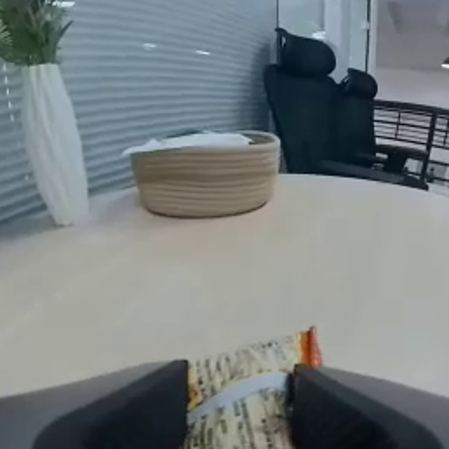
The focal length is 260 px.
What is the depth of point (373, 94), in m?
1.48
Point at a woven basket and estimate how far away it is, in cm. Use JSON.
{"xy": [188, 183], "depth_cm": 30.9}
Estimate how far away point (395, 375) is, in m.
0.13
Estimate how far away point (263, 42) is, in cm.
83.2
